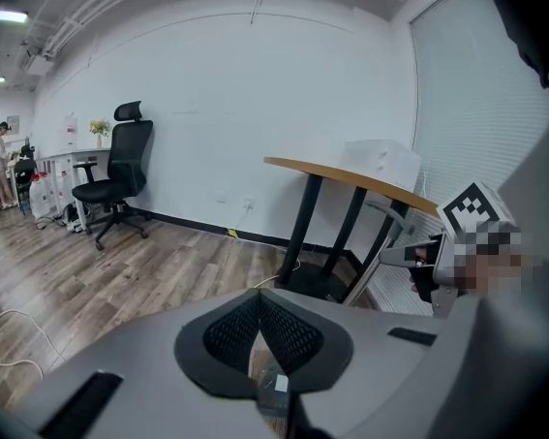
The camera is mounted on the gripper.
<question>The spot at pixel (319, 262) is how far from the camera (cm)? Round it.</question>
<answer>129 cm.</answer>
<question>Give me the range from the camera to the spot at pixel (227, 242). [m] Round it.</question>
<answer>1.27 m.</answer>
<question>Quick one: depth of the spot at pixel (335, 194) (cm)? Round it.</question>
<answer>123 cm.</answer>
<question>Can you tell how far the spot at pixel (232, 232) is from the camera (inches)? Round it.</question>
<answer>54 in.</answer>
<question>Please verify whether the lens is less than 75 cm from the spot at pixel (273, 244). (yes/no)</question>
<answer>No.</answer>
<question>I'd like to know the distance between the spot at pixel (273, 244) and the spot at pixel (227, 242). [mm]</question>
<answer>444 mm.</answer>
